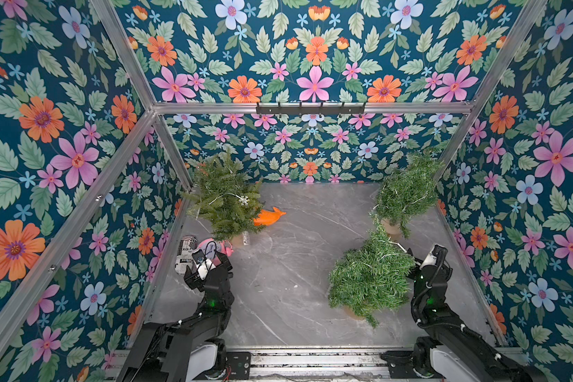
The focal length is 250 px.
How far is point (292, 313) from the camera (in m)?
0.857
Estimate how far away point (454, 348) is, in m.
0.562
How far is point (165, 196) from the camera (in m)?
1.081
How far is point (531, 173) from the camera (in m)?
0.740
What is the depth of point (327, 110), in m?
0.944
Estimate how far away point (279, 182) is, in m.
1.253
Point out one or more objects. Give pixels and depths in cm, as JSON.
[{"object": "orange plush toy", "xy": [266, 217], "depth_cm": 106.0}, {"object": "black hook rail", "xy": [260, 110], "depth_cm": 93.3}]
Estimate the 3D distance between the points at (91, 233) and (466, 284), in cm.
122.1
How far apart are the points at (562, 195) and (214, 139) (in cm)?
114.6
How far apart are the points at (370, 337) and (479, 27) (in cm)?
100.6
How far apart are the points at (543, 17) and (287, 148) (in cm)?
87.9
